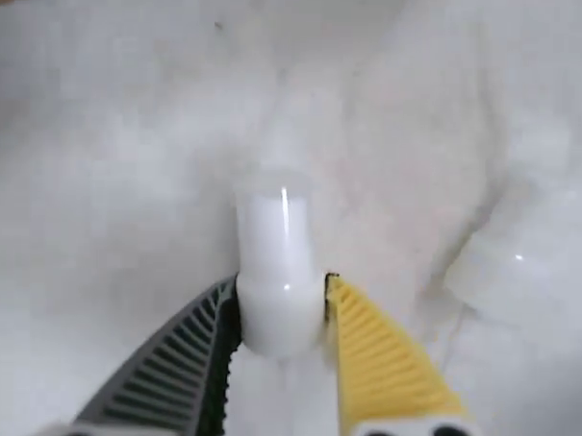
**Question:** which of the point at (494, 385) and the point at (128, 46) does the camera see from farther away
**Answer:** point at (494, 385)

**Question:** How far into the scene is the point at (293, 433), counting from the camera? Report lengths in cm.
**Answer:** 15.8

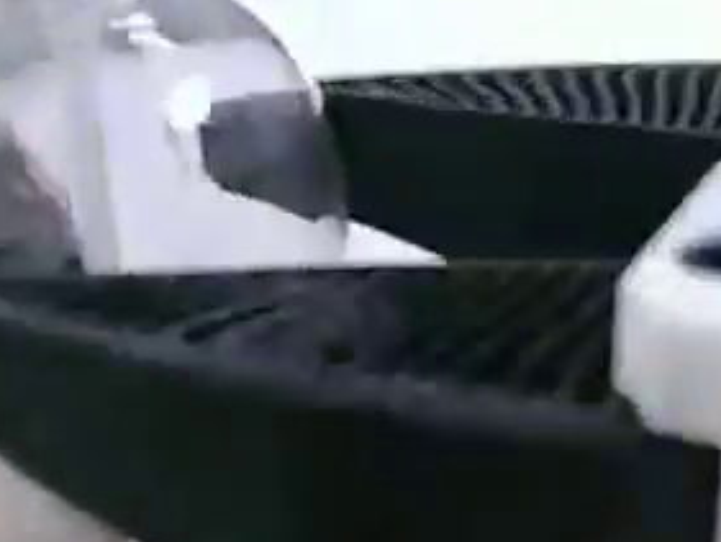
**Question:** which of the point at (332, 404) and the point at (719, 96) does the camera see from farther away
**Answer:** point at (719, 96)

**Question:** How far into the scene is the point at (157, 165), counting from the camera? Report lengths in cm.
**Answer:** 11.0

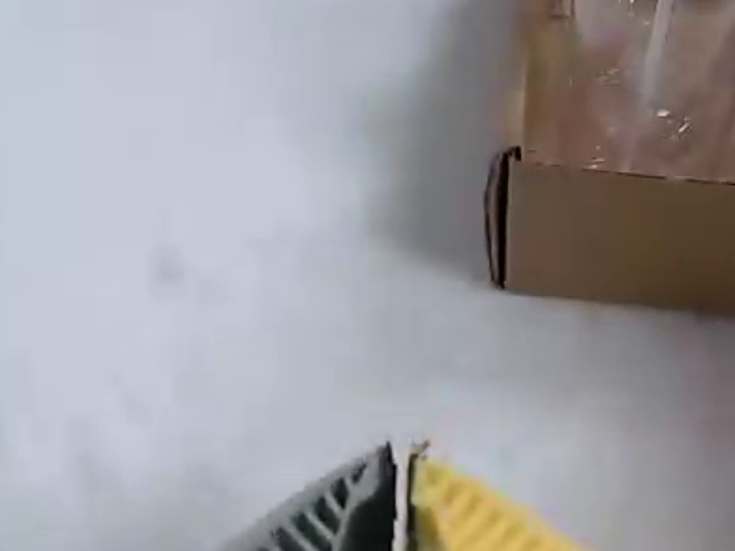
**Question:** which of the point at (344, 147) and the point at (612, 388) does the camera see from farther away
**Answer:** point at (344, 147)

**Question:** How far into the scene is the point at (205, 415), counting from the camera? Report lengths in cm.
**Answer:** 20.8

